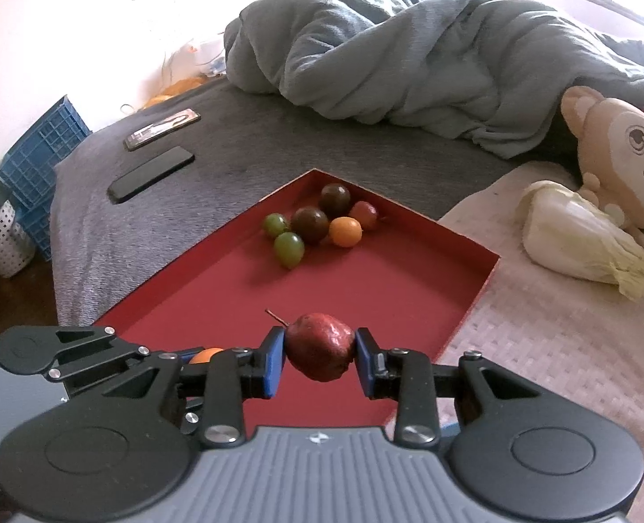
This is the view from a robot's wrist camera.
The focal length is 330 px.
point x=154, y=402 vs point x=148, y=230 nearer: point x=154, y=402
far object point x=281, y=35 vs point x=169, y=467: point x=281, y=35
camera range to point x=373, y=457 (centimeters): 5.2
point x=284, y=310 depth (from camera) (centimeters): 29.1
